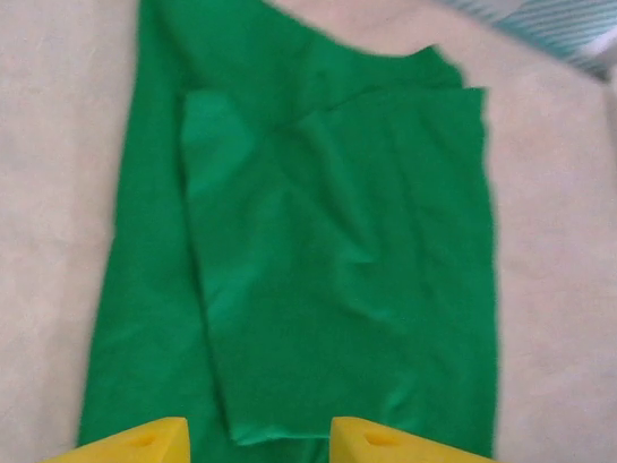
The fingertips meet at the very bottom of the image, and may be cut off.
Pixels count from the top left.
What about the green cloth seen at [299, 280], within 24cm of the jaw tips?
=> Yes.
